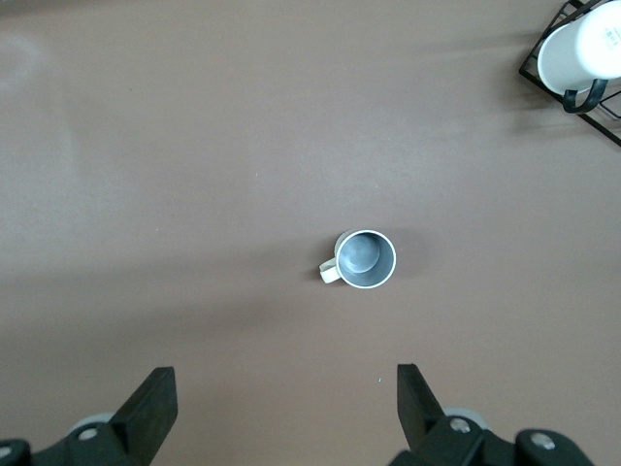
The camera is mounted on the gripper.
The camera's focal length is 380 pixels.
Q1. camera to the mug at (364, 259) distance pls
No need to be exact.
A1. 62 cm

Q2. Is the spot at pixel (358, 157) out past 40 cm from the camera? Answer yes or no.
A2. yes

Q3. Let me know the depth of the spot at pixel (503, 245). No need to be exact.
A3. 62 cm

